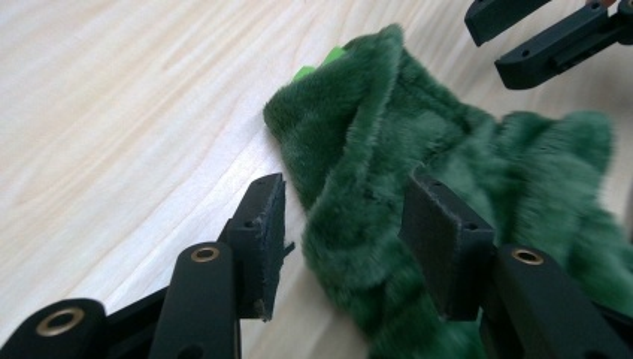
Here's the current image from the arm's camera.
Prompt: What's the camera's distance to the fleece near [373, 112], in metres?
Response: 0.145 meters.

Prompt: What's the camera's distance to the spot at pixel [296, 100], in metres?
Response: 0.163 meters.

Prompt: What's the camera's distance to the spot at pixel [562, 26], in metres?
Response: 0.134 meters.

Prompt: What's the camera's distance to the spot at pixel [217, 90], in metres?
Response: 0.189 meters.

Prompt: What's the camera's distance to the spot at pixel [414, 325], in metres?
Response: 0.127 meters.

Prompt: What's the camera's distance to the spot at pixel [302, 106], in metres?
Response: 0.163 meters.

